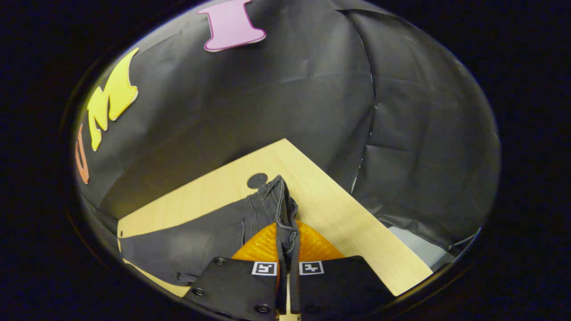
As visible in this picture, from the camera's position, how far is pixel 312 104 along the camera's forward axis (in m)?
0.413

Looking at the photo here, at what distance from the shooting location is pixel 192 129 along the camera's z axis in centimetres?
31.1

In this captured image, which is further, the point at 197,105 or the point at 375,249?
the point at 197,105

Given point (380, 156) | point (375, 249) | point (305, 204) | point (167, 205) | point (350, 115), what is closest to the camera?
point (375, 249)

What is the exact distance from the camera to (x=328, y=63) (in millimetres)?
342

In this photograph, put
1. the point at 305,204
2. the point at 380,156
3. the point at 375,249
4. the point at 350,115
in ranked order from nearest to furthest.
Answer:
the point at 375,249, the point at 305,204, the point at 350,115, the point at 380,156

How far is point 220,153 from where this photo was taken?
40.0cm

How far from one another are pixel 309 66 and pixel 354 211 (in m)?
0.451

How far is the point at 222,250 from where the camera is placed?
0.176 meters

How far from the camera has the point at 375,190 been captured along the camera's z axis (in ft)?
2.192

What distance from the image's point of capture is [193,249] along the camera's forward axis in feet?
0.587

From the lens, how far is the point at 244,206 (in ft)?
0.807

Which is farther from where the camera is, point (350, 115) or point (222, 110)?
point (350, 115)

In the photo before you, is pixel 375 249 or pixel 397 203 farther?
pixel 397 203

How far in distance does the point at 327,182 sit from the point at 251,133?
0.890 ft

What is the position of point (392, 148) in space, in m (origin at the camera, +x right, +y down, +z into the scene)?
(0.461, -0.078, 0.501)

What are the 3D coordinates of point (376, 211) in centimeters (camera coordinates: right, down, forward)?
(56.5, 34.4, 73.3)

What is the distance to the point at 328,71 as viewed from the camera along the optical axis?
14.11 inches

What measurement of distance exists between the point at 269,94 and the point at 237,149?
20.7cm

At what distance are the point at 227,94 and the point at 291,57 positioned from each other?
22.4 cm

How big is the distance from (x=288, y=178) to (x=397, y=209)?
780mm

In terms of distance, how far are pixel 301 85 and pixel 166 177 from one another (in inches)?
21.45

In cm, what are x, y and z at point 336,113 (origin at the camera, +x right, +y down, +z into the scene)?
(16.5, -19.1, 43.4)
